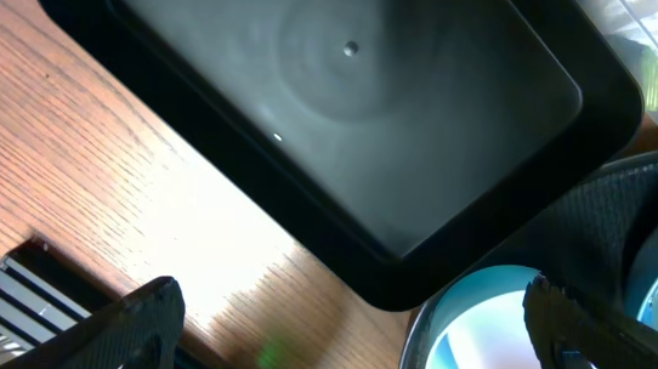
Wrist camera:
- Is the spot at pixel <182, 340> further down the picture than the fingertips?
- Yes.
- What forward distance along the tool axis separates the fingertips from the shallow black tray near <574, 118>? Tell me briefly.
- Roughly 16 centimeters.
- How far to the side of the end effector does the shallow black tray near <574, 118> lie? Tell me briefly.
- 13 centimeters right, approximately.
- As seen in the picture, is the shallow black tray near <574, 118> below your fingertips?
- No.
